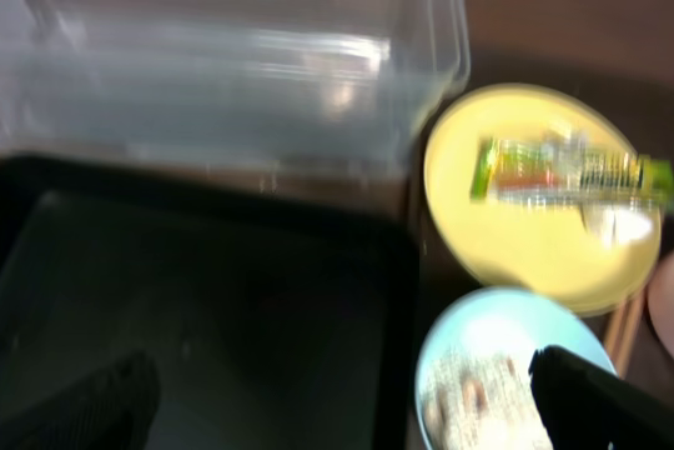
Question: Distance, please: fingertips to the light blue bowl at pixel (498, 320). Answer in cm. Digits only.
Answer: 20.9

Question: how far do I still have to push forward to be even with the black tray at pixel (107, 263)
Answer in cm. Digits only.
Answer: 15.5

Question: Left of the end effector or right of it, where's the yellow plate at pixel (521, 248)?
Answer: right

Question: Would moving the gripper 25 cm in its pointing direction leave it still before the yellow plate? Write 1 for yes and 0 for no.
Answer: 0

Question: Is the black tray left or right of the gripper, and by how much? Answer in cm. Digits only. Count right as positive.
Answer: -15.3

